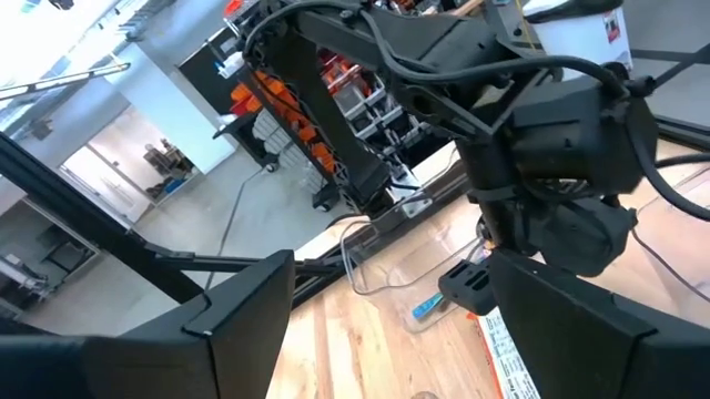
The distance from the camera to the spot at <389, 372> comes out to 45.0cm.
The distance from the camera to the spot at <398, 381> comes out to 43.3cm.
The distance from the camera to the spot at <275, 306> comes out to 8.8cm.
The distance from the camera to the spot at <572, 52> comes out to 181.0cm.
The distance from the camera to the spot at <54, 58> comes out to 370.3cm.
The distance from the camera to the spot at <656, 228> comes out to 38.1cm.
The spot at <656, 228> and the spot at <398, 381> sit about 33.3cm from each other.
